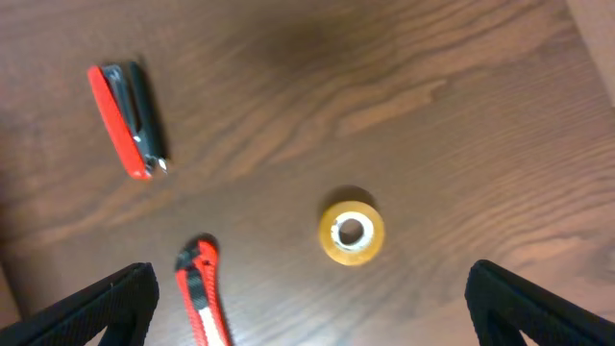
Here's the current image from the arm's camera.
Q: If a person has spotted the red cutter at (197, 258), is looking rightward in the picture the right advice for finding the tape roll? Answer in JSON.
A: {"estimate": "yes"}
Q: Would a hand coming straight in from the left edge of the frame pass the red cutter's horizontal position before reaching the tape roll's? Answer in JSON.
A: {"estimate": "yes"}
